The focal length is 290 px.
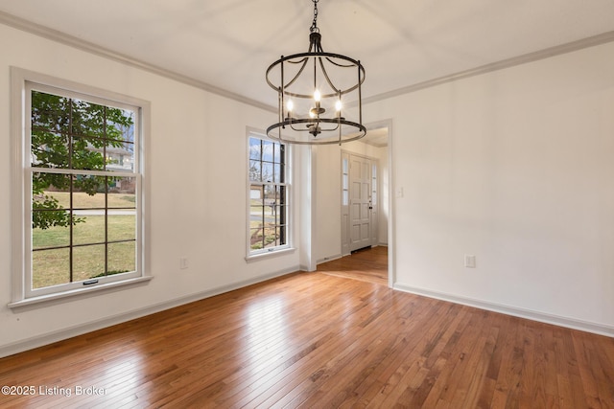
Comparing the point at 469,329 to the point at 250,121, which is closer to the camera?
the point at 469,329

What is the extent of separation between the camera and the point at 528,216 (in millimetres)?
2854

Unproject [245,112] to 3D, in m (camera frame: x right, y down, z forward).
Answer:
(-0.84, -1.25, 3.91)

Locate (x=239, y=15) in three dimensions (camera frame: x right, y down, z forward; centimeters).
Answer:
(-53, -149, 227)

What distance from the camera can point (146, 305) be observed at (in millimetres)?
2984

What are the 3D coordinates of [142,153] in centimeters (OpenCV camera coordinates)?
(-169, -52, 296)

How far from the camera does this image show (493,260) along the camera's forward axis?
3.06 m

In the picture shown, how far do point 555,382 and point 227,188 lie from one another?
3.51 meters

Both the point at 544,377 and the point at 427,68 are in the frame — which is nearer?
the point at 544,377

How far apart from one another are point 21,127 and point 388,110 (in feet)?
12.2

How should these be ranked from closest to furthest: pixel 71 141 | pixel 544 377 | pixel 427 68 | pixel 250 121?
pixel 544 377
pixel 71 141
pixel 427 68
pixel 250 121

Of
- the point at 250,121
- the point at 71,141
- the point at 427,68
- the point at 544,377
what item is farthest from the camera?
the point at 250,121

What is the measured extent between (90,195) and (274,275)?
255 cm

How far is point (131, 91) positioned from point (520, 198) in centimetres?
404

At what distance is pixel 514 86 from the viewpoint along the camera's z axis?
2.92m

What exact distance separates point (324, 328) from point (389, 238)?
5.31 feet

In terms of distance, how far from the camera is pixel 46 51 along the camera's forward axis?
2.39m

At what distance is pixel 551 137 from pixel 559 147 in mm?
117

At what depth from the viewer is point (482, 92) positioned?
3109mm

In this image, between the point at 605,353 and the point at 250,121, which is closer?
the point at 605,353

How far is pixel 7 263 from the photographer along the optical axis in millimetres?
2230

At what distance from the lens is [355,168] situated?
21.2ft

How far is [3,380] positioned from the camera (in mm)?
1905
